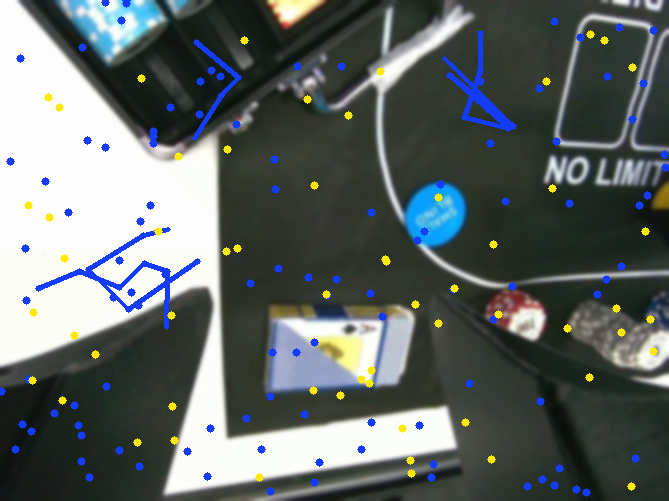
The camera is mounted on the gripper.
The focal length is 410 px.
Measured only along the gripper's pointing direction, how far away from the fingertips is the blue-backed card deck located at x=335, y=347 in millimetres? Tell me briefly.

Approx. 66 millimeters.

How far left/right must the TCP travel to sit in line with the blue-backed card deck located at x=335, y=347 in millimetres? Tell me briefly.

My estimate is 7 millimeters to the right.

